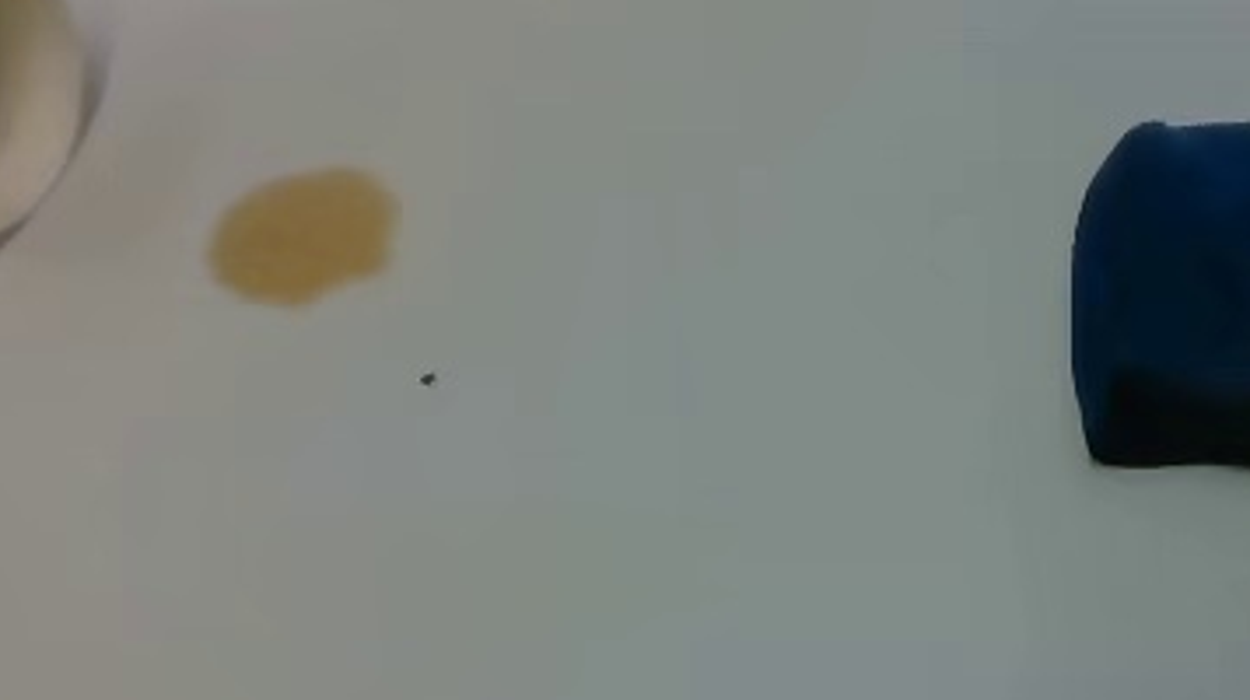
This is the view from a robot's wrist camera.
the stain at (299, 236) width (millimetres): 55
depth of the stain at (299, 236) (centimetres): 62.6
